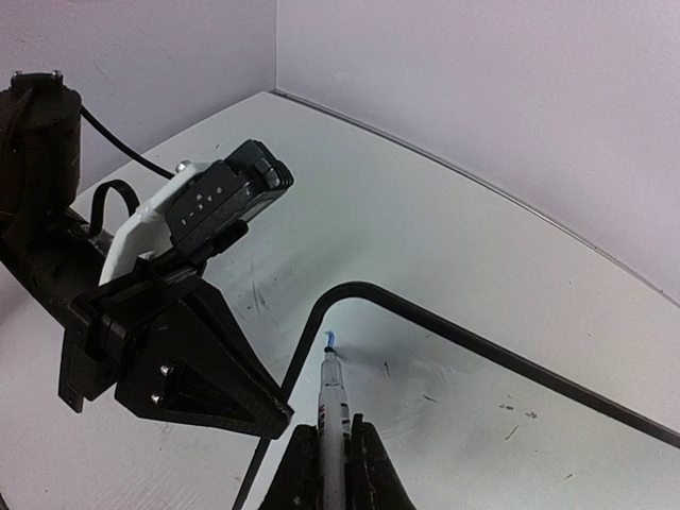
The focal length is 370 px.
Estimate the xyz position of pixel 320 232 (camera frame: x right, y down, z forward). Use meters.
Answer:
(-0.014, -0.030, 0.438)

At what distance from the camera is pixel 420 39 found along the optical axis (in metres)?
0.49

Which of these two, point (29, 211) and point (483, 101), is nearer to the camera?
point (29, 211)

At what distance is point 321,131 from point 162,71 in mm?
288

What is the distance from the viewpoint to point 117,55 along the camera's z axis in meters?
0.42

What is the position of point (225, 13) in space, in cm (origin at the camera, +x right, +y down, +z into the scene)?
(-18.6, -42.7, 52.6)

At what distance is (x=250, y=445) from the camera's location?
0.896ft

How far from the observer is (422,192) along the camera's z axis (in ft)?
1.65

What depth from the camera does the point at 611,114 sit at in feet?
1.22

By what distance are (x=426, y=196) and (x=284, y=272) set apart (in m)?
0.24

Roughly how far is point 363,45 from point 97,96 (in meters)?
0.44

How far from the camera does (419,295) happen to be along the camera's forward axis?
387 millimetres

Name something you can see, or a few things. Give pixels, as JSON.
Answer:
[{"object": "white marker", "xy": [333, 409]}]

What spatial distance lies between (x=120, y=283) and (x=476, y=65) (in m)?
0.53

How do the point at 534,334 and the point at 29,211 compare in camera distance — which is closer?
the point at 29,211

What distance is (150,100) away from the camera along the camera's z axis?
51.1cm

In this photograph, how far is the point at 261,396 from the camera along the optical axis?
0.511ft

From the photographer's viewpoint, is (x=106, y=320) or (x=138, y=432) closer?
(x=106, y=320)
